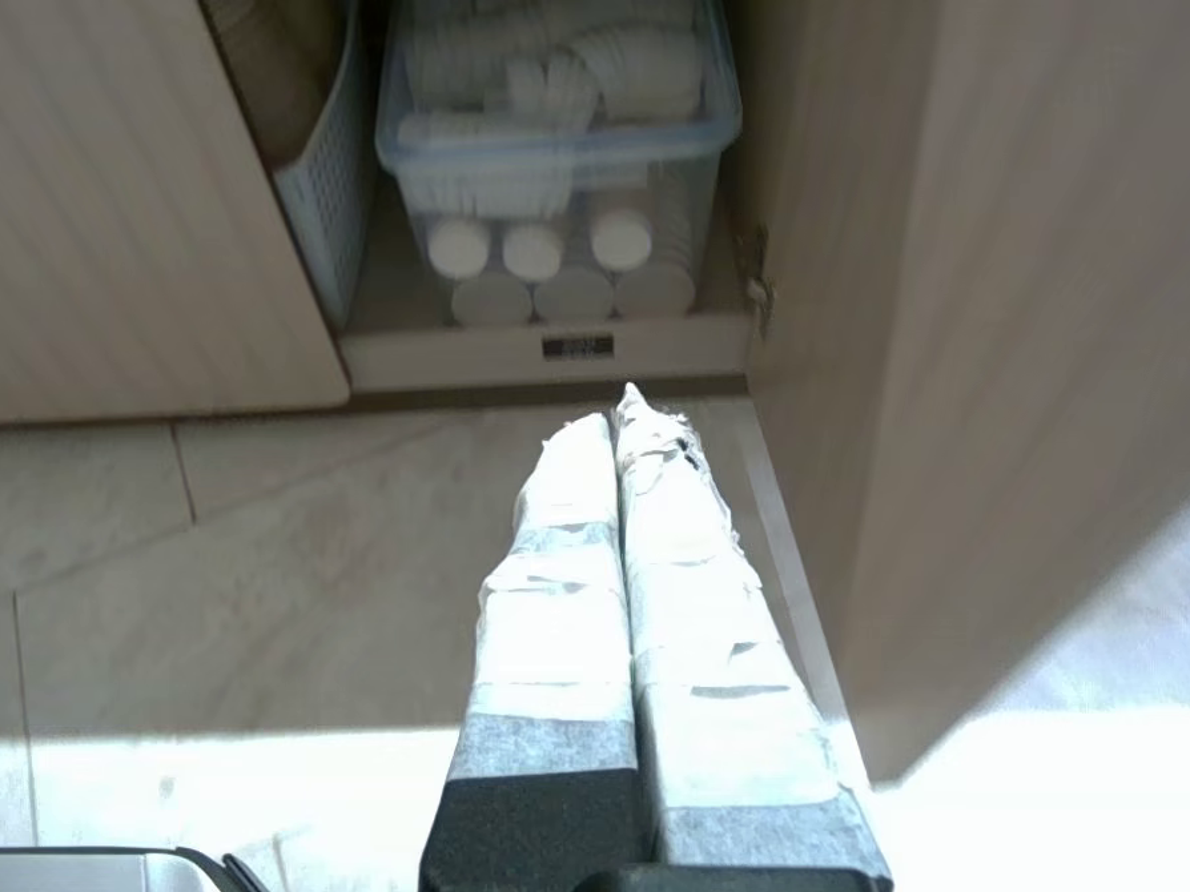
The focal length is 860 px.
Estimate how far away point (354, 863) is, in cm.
68.7
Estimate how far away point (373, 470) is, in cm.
91.4
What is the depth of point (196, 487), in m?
0.917
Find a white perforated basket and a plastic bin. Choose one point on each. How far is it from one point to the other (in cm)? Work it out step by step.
White perforated basket: at (324, 184), depth ≈ 79.7 cm
Plastic bin: at (561, 101), depth ≈ 76.7 cm
Offset across the image ≈ 23.0 cm
Depth offset = 79.7 - 76.7 = 3.0 cm
Straight-line distance = √(offset across the image² + depth offset²) = √(23.0² + 3.0²) = 23.2 cm
